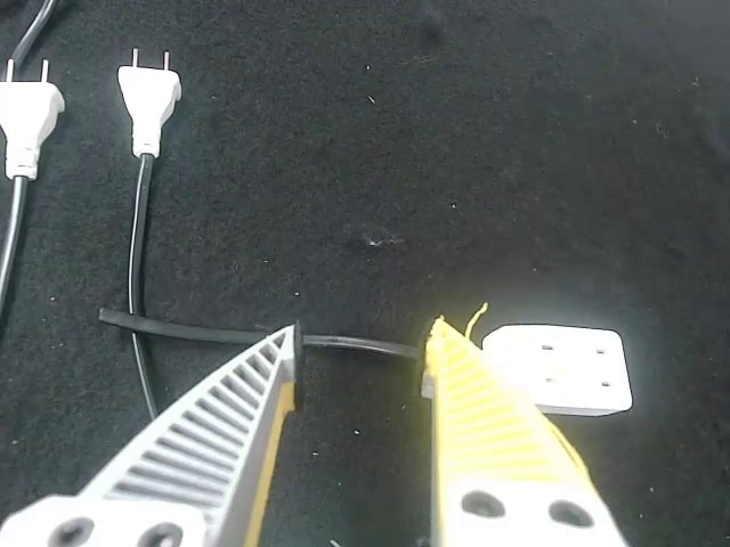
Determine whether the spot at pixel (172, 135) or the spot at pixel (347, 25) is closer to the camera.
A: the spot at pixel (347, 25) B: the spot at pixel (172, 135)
B
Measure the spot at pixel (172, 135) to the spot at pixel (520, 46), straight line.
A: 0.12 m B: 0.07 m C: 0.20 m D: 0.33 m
C
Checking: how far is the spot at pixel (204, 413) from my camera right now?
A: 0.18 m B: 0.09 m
B
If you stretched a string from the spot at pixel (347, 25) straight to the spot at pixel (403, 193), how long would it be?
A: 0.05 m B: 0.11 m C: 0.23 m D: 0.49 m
B
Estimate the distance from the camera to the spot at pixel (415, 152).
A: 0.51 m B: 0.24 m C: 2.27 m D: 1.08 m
B
